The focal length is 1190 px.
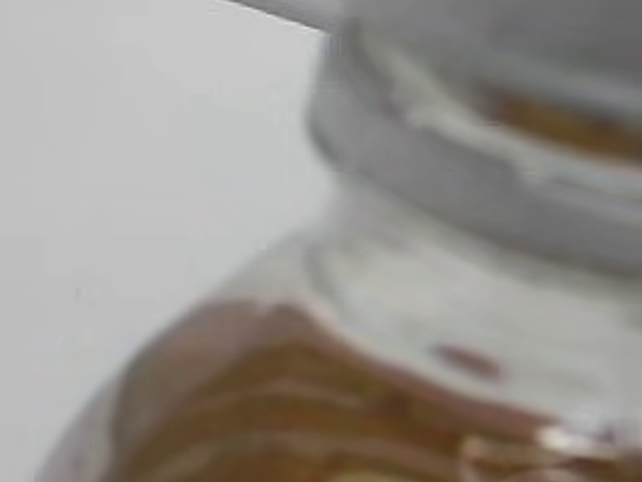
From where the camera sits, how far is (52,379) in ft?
1.177

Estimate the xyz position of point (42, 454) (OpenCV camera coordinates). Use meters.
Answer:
(-0.076, 0.059, 0.329)

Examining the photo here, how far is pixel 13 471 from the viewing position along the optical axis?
32.1 cm

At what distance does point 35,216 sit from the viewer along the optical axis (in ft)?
1.442

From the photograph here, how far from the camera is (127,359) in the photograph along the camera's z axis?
0.368 metres

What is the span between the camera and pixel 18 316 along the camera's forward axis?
0.383m

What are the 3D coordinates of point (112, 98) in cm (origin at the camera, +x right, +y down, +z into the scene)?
(-9.5, -6.5, 54.7)

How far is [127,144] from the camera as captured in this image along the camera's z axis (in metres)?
0.508

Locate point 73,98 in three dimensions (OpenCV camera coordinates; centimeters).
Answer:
(-11.0, -6.4, 53.6)

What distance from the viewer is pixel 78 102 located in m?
0.535

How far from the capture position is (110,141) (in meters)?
0.507

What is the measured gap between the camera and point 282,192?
0.496 meters
